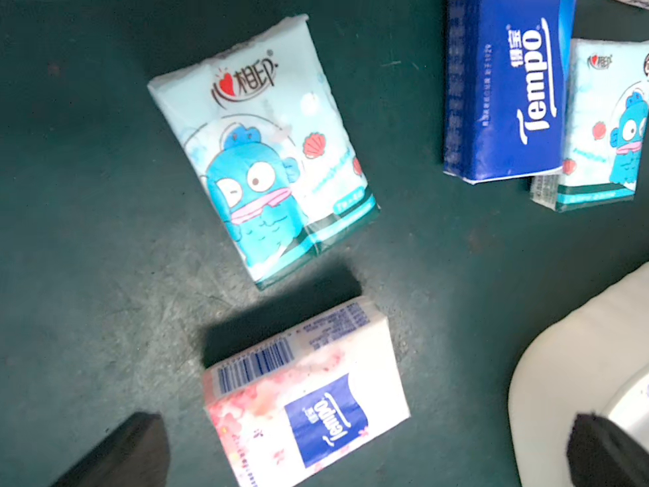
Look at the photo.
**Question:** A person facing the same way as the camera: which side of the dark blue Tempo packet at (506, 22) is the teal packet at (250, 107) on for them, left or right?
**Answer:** left

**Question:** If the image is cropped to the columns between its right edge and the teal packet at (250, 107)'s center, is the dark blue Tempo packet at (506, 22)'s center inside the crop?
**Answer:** yes

